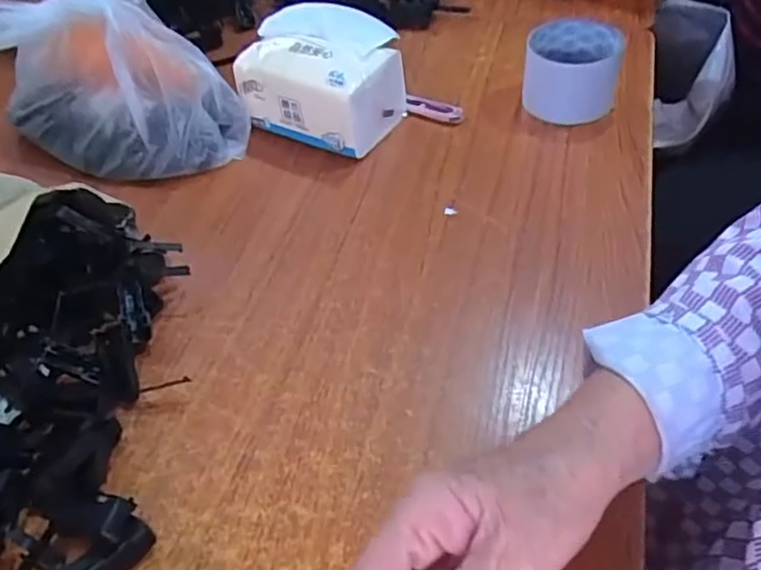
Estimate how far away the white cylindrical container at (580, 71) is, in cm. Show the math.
Opposite edges: (572, 17), (572, 126)
Physical size ≈ 10.0 cm
Size in the image = 126 - 17 = 109 px
Focal length ≈ 630 px
Distance from the camera = focal length · physical size / size in the image = 630 · 10.0 / 109 = 57.8 cm
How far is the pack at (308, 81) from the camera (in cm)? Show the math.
Opposite edges: (234, 80), (405, 80)
Physical size ≈ 16.0 cm
Size in the image = 405 - 234 = 171 px
Distance from the camera = focal length · physical size / size in the image = 630 · 16.0 / 171 = 58.9 cm
